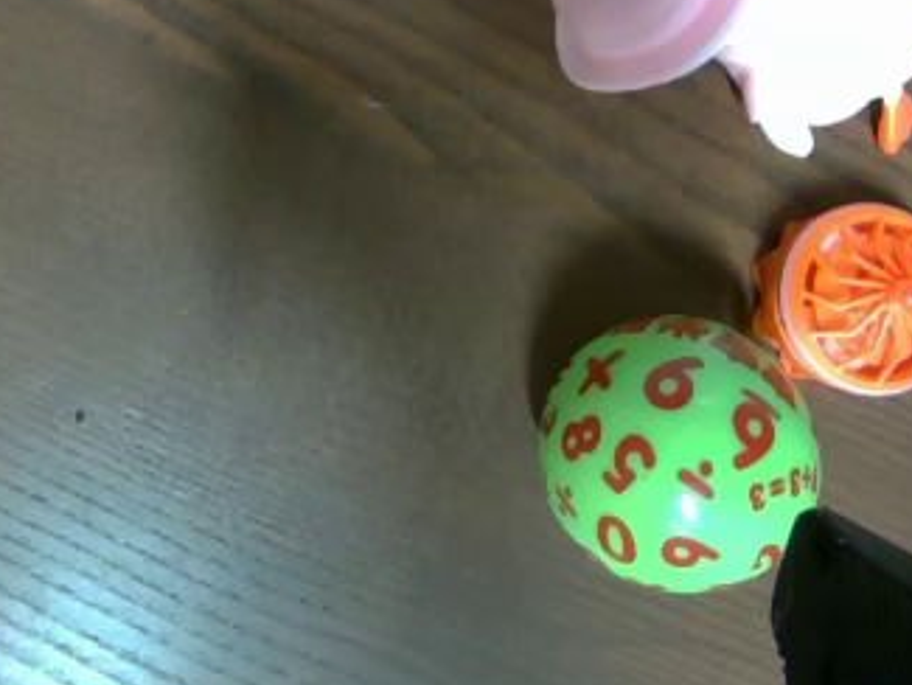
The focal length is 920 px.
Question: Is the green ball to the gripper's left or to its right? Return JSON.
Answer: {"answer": "right"}

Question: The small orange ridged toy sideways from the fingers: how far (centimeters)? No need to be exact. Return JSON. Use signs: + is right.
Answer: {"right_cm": 14}

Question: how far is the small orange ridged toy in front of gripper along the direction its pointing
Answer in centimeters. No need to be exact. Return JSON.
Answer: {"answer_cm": 14}

